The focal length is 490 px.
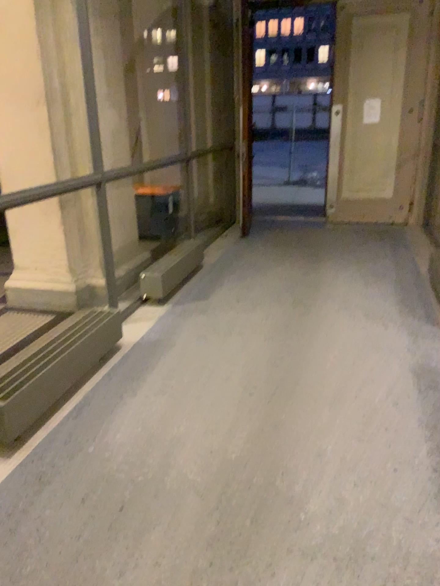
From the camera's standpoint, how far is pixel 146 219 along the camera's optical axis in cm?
483

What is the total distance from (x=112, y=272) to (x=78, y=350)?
1196 millimetres

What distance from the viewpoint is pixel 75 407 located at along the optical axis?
8.52 ft

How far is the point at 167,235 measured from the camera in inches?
195

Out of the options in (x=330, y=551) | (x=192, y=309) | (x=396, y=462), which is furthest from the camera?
(x=192, y=309)

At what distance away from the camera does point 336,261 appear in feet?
15.8

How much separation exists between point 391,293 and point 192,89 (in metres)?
2.85

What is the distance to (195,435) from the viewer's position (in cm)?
237

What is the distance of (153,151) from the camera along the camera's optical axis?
4.82 metres

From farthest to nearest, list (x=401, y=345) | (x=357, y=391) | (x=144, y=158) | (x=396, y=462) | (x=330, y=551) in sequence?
(x=144, y=158), (x=401, y=345), (x=357, y=391), (x=396, y=462), (x=330, y=551)

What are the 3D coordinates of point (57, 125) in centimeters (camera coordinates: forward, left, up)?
(388, 129, 128)

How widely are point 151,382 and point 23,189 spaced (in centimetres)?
129

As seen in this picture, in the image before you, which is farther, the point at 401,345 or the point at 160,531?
the point at 401,345

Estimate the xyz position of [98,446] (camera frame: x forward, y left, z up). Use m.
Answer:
(2.30, 0.57, -0.76)

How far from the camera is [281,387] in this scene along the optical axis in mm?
2752

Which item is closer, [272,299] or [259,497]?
[259,497]

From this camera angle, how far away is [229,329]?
345 cm

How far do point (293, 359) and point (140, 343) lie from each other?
103 cm

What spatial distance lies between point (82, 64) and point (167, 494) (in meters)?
3.28

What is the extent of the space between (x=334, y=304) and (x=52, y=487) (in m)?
2.50

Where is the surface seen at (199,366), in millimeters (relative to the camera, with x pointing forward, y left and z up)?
(2977, 120, -489)

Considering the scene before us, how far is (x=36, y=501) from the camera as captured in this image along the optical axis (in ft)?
6.55

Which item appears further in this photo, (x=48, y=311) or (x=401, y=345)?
(x=48, y=311)
